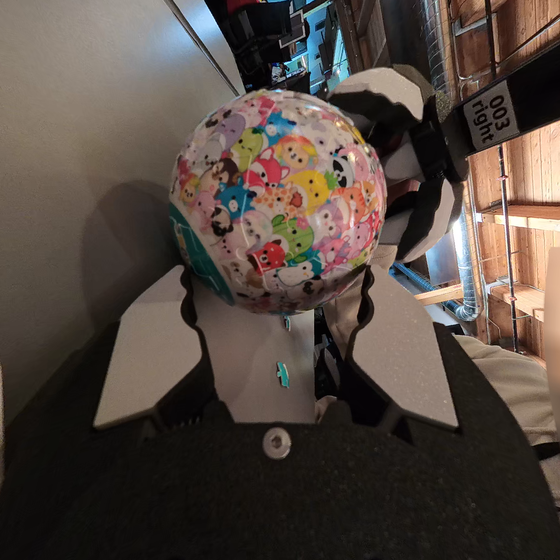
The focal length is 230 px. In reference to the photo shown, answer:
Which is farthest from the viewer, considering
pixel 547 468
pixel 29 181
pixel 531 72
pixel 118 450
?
pixel 547 468

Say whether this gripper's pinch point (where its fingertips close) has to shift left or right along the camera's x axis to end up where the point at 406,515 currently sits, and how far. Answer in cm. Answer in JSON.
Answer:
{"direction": "right", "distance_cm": 2.3}

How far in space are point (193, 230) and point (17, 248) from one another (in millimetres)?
56

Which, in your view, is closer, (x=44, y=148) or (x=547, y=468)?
(x=44, y=148)

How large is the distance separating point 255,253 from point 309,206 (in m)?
0.030

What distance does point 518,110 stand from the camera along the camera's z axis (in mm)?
168

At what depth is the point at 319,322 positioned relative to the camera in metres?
1.617

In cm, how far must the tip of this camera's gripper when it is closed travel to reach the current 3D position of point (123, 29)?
21.0

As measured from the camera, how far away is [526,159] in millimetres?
2997

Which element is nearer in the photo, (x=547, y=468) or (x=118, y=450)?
(x=118, y=450)

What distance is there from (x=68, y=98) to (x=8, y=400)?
0.131 metres

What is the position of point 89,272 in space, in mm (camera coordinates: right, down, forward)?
(-79, -3, 98)

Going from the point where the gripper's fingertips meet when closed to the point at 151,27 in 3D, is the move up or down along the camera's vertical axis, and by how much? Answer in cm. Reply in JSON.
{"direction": "up", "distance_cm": 22.4}

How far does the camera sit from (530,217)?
2.779 meters

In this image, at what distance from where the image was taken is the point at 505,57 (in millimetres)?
2894

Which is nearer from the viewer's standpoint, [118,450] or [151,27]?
[118,450]

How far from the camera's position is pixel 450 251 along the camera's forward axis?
13.646 ft

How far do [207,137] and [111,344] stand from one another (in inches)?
3.49

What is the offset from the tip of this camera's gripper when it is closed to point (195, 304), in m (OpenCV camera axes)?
(-0.056, 0.026, 0.017)

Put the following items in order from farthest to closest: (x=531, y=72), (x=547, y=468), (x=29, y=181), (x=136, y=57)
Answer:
(x=547, y=468) > (x=136, y=57) > (x=531, y=72) > (x=29, y=181)

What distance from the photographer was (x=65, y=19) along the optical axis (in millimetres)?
123

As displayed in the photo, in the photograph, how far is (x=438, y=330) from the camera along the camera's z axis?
0.267ft

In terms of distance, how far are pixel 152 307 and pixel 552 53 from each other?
26.8cm

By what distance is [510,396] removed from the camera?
34.5 cm

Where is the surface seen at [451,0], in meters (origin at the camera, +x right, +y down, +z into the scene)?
(2.177, -3.558, 2.990)

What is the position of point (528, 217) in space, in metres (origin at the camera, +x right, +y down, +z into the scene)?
(2.961, -0.746, 2.801)

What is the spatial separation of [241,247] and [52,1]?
0.529ft
